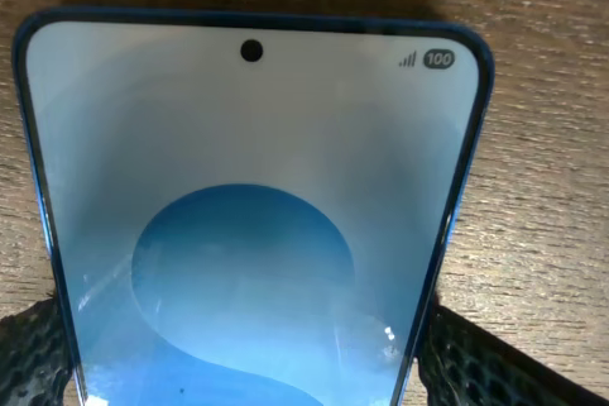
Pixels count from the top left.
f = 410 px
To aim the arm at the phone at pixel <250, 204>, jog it 0 cm to the right and 4 cm up.
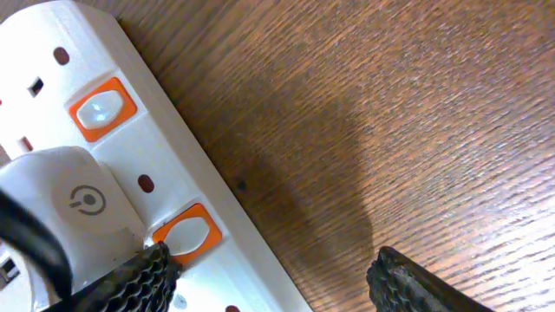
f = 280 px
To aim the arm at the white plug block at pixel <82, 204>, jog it 5 cm to the left and 3 cm up.
